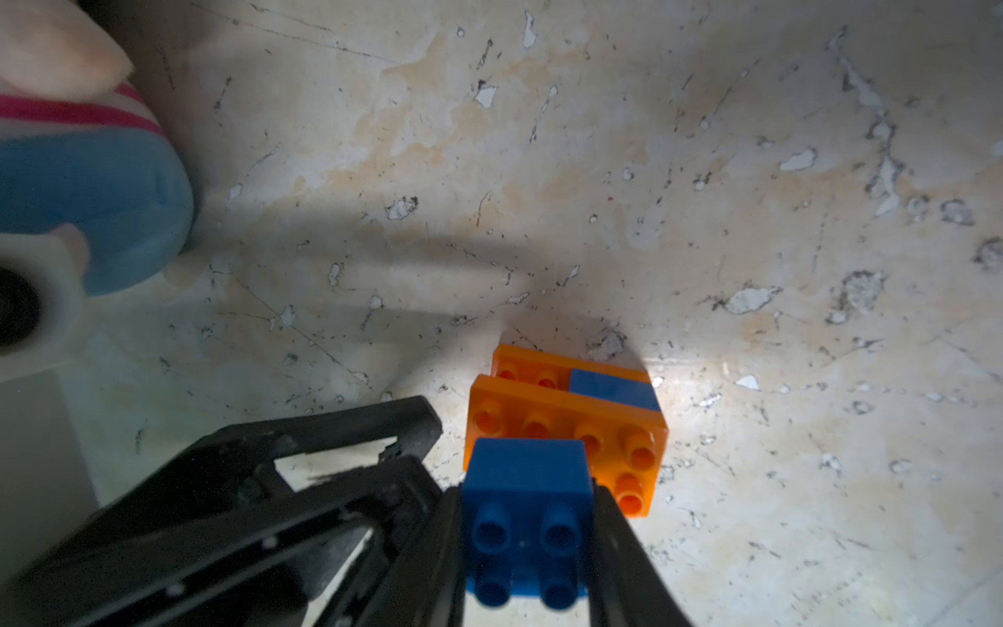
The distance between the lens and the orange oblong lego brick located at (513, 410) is 111 mm.
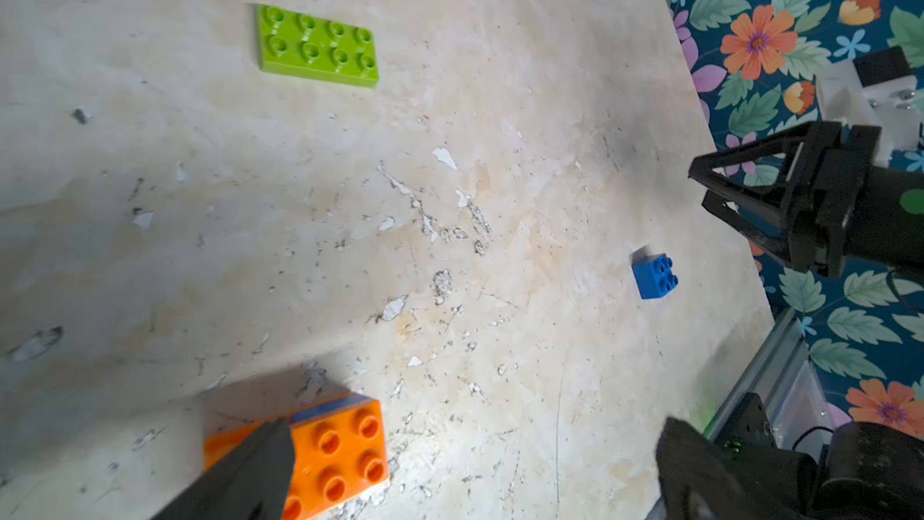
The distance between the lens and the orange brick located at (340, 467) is 154 mm.
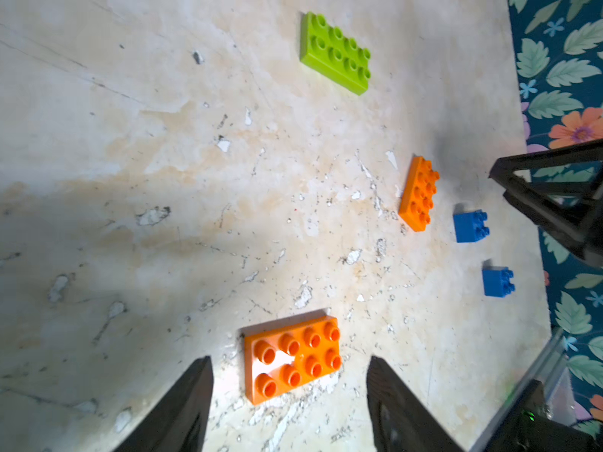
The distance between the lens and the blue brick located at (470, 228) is 291 mm.
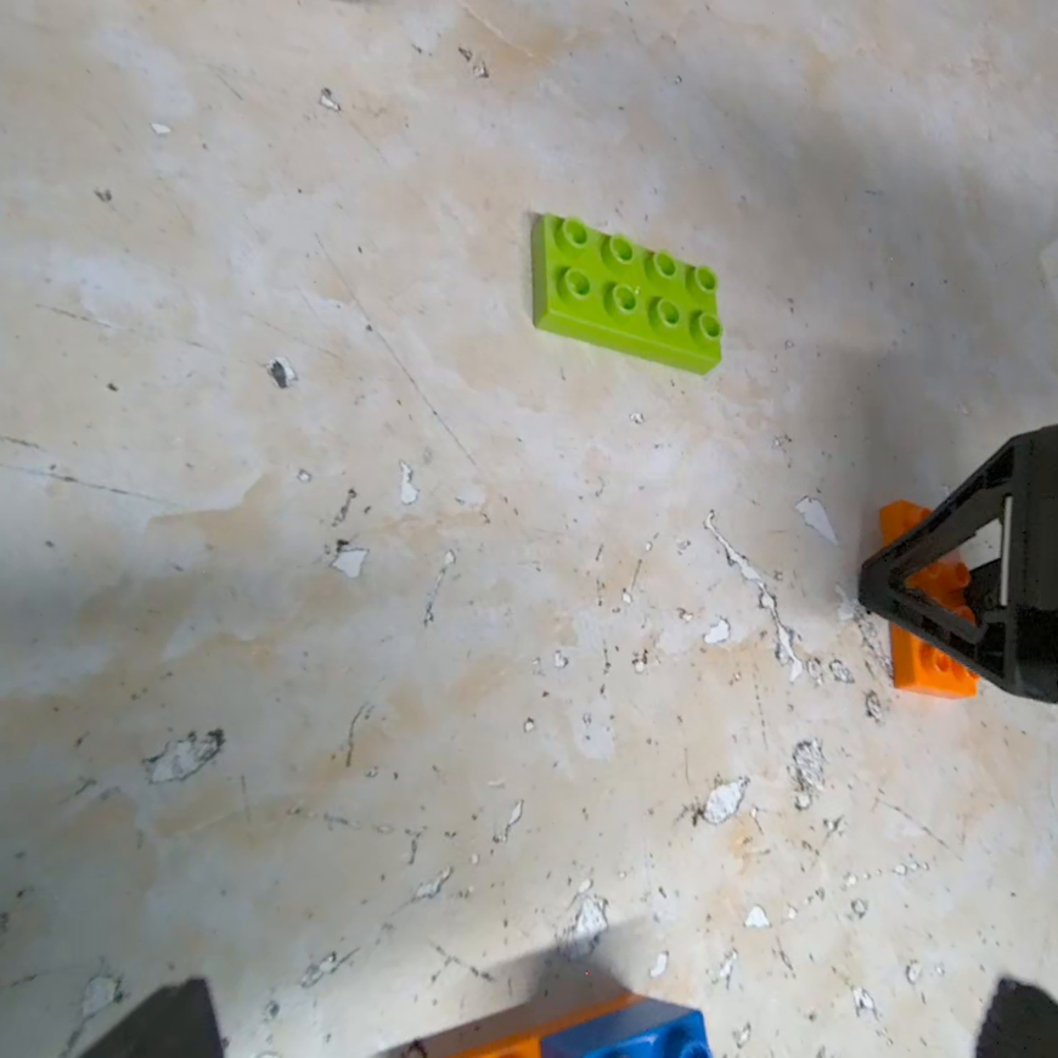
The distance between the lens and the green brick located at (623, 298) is 249 mm.
